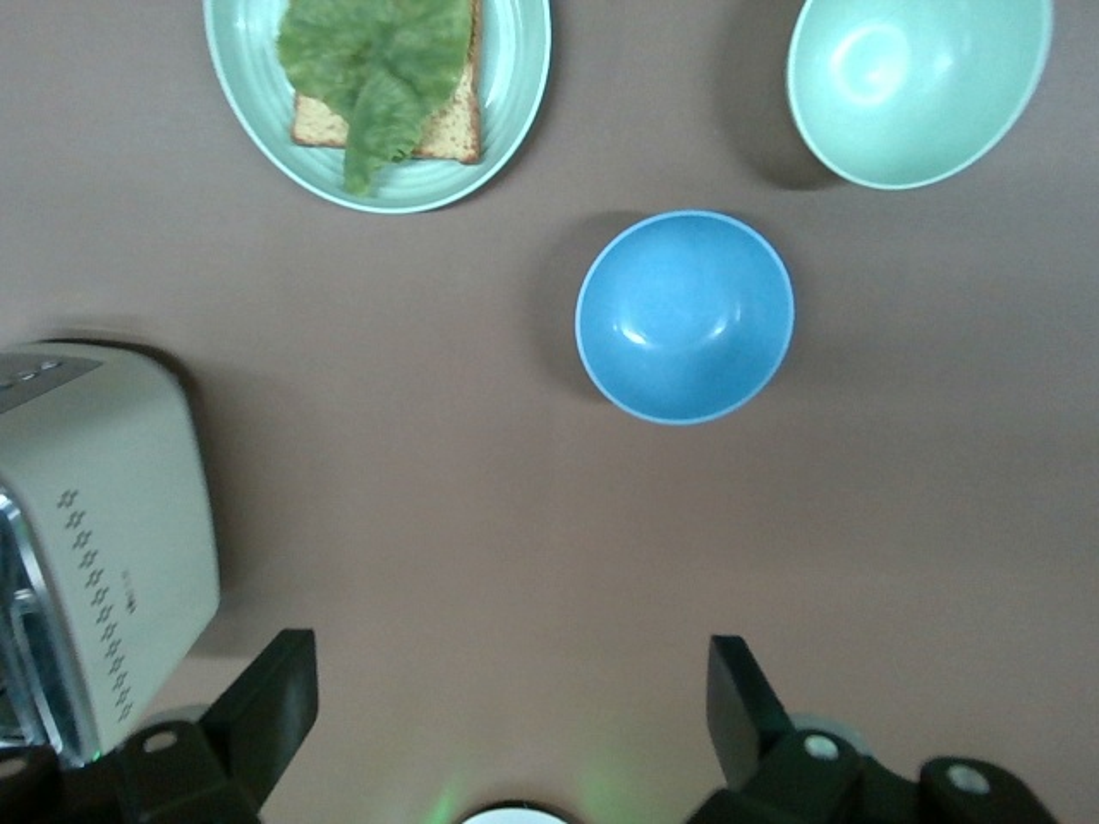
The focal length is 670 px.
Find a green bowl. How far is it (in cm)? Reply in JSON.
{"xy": [905, 90], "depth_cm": 39.9}
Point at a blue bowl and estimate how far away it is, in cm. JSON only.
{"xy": [684, 308], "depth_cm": 45.3}
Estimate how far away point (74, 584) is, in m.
0.375
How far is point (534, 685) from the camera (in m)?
0.600
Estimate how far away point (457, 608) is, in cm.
57.0
